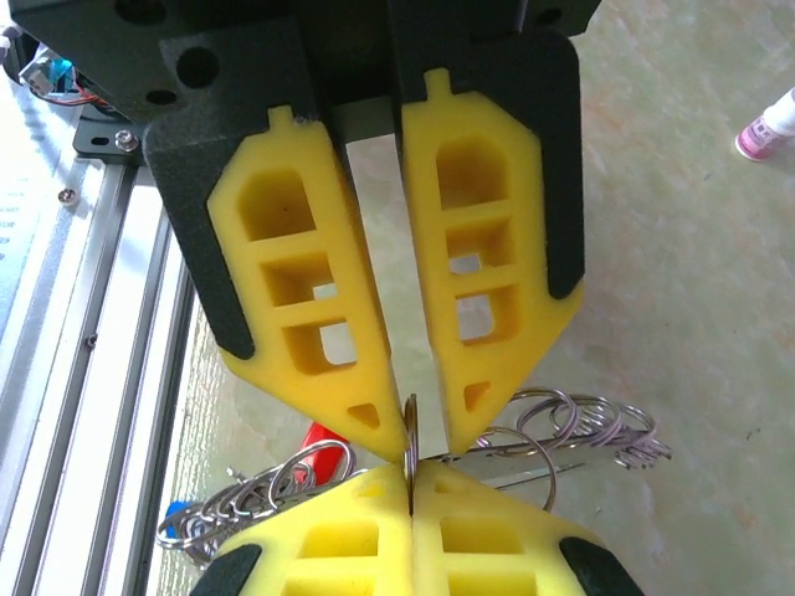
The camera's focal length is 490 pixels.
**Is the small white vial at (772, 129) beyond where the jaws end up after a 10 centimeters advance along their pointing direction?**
Yep.

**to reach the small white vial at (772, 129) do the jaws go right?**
Yep.

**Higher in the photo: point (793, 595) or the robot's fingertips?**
The robot's fingertips.

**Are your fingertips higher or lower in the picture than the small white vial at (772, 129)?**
Lower.

